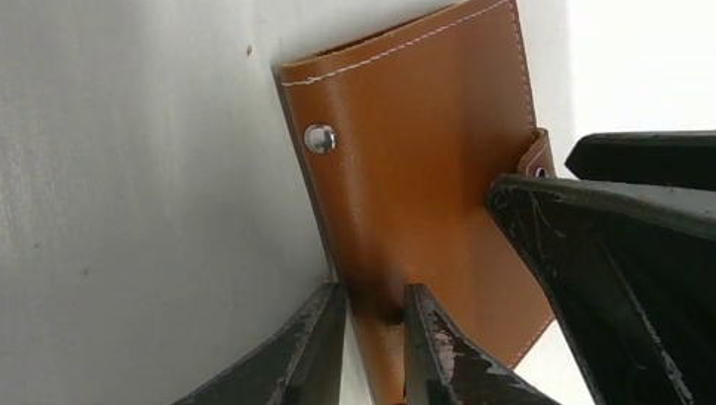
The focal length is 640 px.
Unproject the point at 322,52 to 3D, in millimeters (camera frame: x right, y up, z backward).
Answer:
(-8, 33, -143)

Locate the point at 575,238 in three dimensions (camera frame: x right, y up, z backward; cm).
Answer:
(5.0, -0.8, -14.5)

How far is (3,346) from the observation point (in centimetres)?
10.1

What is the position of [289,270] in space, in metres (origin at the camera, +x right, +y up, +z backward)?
(-0.015, -0.015, -0.143)

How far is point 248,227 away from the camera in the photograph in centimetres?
13.3

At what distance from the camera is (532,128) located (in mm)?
187

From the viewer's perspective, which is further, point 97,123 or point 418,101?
point 418,101

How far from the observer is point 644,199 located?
0.128 metres

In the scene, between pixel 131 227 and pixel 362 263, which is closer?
pixel 131 227

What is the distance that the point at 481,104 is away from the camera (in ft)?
0.551

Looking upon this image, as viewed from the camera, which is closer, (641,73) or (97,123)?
(97,123)

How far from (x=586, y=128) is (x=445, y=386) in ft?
0.606

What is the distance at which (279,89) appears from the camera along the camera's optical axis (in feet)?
0.449

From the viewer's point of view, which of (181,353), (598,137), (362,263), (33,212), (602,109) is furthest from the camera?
(602,109)

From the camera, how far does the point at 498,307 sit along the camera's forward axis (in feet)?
0.588

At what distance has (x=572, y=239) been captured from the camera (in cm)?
14.5

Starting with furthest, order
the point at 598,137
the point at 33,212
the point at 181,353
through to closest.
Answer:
1. the point at 598,137
2. the point at 181,353
3. the point at 33,212

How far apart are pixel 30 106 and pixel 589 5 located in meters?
0.203

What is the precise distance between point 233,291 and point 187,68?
0.045 metres

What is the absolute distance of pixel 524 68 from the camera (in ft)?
0.600

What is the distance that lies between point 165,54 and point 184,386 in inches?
2.49

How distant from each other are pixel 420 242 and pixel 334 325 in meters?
0.033

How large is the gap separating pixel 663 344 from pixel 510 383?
5.8 cm
